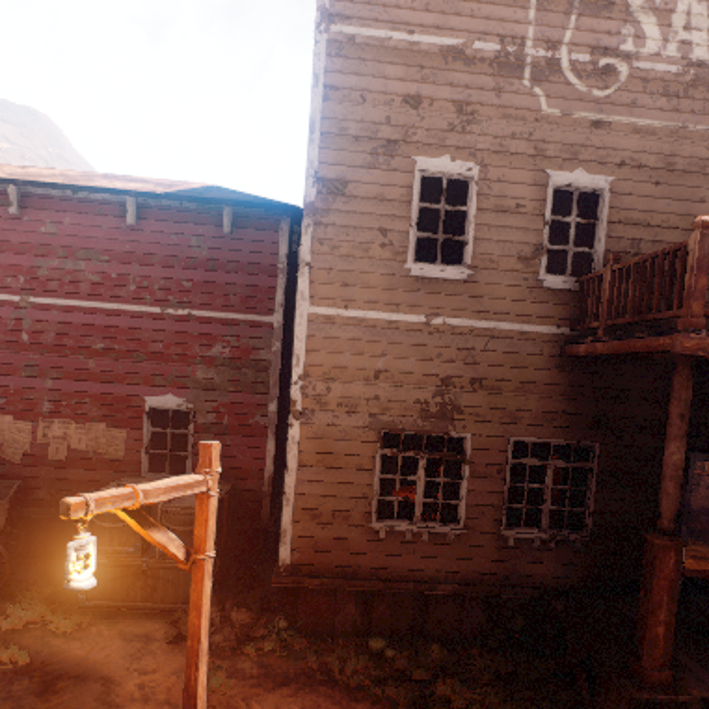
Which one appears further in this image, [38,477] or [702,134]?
[38,477]

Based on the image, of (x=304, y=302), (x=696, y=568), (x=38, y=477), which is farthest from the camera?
(x=38, y=477)

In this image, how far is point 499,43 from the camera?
355 inches

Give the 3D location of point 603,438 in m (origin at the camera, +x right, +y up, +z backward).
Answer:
(3.87, -1.32, -8.96)

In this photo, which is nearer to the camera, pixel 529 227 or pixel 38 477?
pixel 529 227

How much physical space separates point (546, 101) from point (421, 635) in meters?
8.27

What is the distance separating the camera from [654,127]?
9080mm

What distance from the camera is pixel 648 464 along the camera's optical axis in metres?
8.98

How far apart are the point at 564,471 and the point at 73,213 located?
14387 mm

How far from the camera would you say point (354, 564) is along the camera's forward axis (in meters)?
8.82

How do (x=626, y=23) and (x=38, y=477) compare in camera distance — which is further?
(x=38, y=477)

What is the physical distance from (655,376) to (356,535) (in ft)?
17.1

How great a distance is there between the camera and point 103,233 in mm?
11708

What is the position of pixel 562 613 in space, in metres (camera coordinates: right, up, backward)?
(2.97, -3.69, -8.03)

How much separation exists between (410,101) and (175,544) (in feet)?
22.6

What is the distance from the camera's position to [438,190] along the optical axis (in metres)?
15.9

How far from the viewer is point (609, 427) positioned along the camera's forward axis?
896 centimetres

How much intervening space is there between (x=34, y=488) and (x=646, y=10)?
13.2 meters

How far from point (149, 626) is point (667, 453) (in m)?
7.79

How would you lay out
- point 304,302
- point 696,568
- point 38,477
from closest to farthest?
1. point 304,302
2. point 696,568
3. point 38,477

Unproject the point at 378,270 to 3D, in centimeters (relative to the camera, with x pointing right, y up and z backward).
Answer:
(38, 119, -891)

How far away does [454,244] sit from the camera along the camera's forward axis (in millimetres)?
9693

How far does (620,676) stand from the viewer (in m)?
6.34
